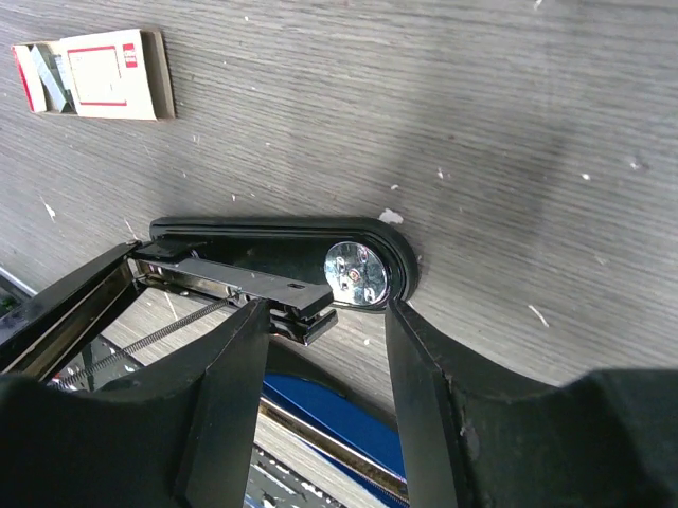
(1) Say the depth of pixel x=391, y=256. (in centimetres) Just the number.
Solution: 16.0
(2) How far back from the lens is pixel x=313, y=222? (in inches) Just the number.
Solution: 7.1
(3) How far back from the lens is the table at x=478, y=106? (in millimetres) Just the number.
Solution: 132
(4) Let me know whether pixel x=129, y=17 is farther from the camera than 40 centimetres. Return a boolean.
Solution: False
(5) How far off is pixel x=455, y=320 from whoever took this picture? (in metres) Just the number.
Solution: 0.166
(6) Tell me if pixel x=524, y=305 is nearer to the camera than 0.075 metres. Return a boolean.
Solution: False
